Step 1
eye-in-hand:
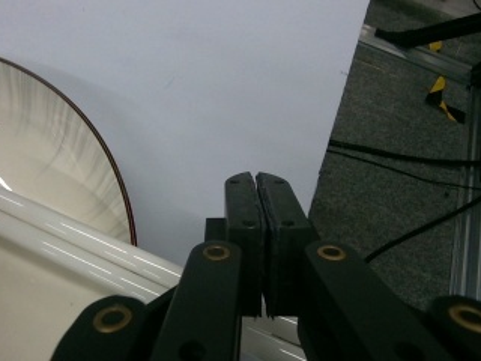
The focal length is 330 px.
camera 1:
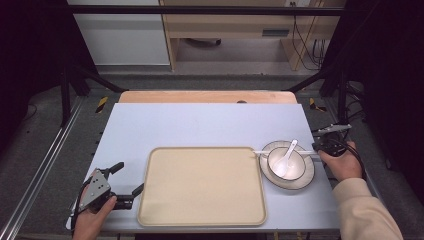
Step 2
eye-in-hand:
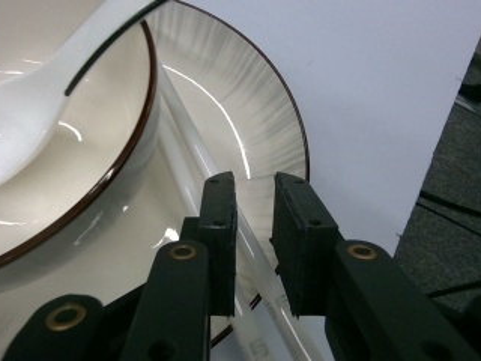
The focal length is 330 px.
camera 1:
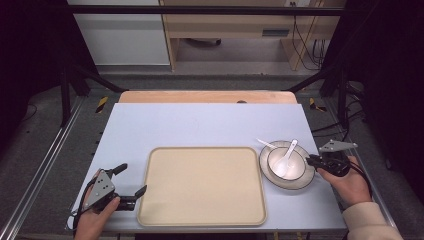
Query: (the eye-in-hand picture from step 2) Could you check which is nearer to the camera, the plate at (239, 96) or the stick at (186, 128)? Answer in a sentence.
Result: The stick is in front.
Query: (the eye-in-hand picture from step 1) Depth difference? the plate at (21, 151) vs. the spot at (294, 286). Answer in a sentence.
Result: The plate at (21, 151) is farther by 5.3 cm.
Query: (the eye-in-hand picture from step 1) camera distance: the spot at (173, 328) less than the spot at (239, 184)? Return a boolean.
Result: True
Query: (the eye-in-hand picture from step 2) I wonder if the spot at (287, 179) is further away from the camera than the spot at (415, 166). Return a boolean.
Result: False
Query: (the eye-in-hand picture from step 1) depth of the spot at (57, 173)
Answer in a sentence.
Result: It's about 12.9 cm away.
